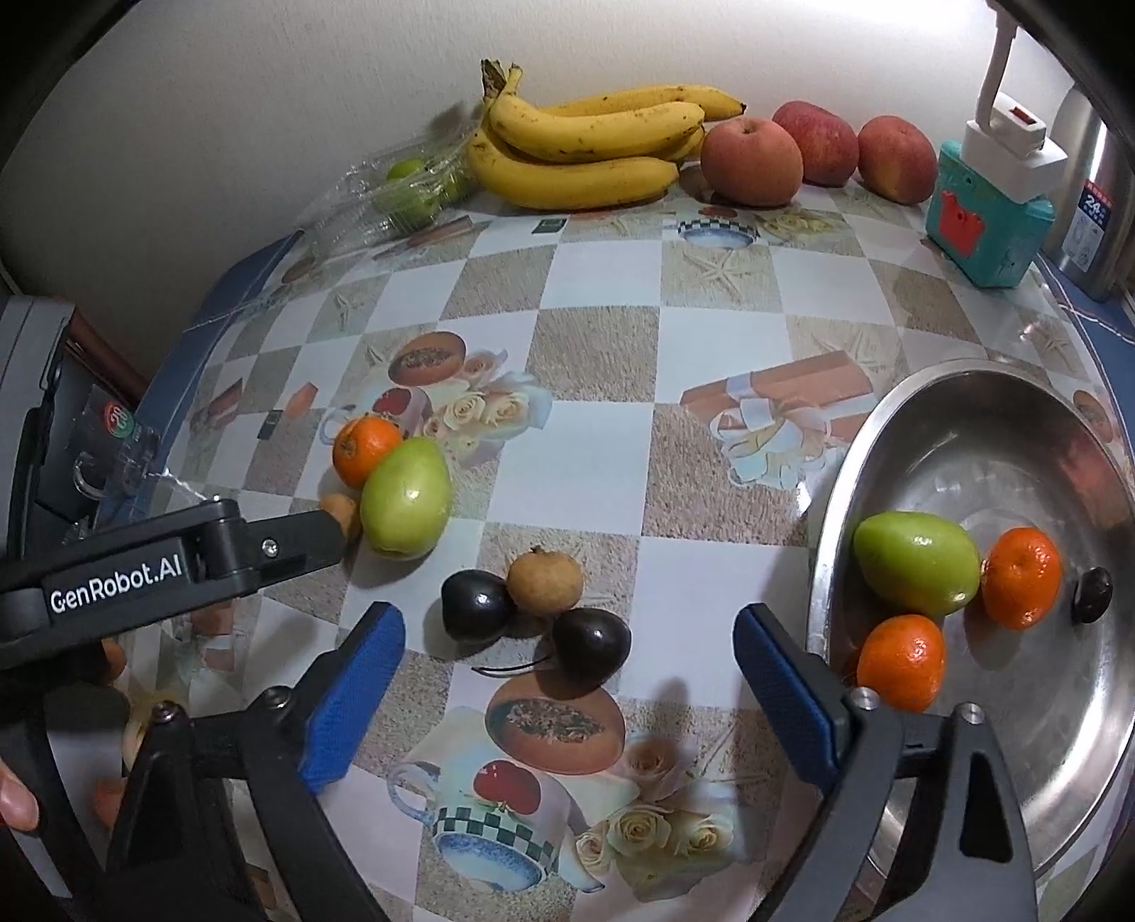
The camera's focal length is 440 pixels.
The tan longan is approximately 2.8 cm in width.
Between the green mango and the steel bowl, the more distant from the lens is the steel bowl.
